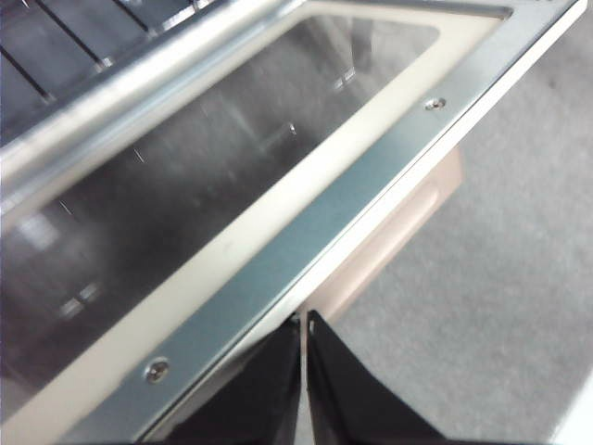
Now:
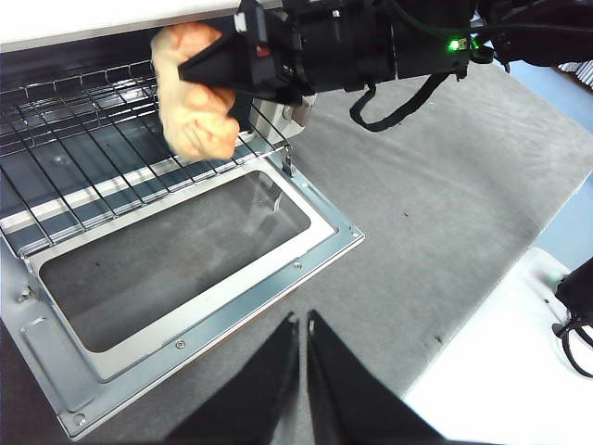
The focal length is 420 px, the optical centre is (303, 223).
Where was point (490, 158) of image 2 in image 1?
out of view
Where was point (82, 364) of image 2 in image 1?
out of view
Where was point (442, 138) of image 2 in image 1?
out of view
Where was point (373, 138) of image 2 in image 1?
out of view
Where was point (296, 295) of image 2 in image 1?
[402, 264]
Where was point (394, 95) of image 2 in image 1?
out of view
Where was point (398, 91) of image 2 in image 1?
out of view
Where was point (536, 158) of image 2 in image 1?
out of view
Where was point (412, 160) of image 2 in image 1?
out of view
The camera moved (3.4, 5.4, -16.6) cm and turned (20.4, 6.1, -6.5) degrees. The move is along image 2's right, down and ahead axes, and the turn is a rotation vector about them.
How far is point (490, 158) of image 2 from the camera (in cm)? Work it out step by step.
Same point in image 1: out of view, so can't triangulate
Estimated depth: about 66.0 cm
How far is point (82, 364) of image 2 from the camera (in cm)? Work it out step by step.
Same point in image 1: out of view, so can't triangulate
Estimated depth: about 28.6 cm
